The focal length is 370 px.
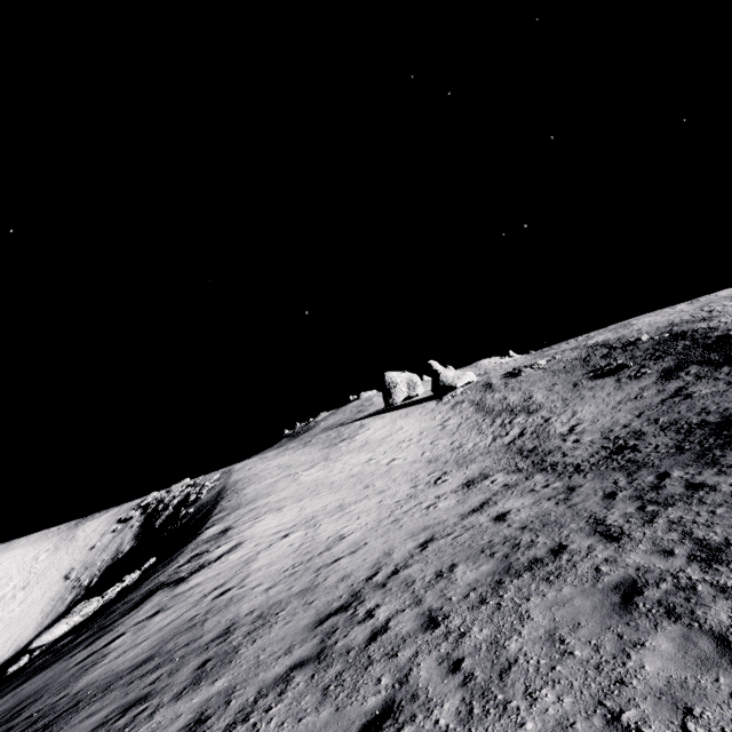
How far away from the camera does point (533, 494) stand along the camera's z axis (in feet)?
44.3

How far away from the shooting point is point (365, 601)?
833 cm

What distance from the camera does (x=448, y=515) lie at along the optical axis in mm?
14109

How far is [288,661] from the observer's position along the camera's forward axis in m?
6.68

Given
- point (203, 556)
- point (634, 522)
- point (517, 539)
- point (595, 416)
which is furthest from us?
point (595, 416)

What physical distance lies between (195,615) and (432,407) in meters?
42.5

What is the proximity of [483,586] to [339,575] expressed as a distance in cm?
512

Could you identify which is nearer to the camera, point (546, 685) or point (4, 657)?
point (546, 685)

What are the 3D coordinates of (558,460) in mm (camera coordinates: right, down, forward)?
(9618, 4709, 18266)

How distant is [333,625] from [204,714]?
2.60m

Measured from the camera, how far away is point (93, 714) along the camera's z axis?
731cm

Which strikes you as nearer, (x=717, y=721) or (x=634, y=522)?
(x=717, y=721)

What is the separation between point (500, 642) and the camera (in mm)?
5207

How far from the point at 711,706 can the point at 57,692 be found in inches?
533

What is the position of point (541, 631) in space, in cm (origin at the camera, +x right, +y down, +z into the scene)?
(246, 373, 513)

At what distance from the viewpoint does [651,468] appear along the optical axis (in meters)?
11.7

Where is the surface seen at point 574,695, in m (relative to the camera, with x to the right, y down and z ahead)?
(2.21, 3.49, 3.87)

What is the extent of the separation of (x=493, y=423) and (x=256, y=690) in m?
32.6

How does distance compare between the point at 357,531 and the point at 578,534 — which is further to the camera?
the point at 357,531

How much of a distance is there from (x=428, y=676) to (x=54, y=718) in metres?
8.63

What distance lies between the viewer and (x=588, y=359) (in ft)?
139

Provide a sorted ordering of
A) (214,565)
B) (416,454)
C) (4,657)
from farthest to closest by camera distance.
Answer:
1. (4,657)
2. (416,454)
3. (214,565)

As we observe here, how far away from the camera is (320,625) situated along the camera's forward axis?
782cm
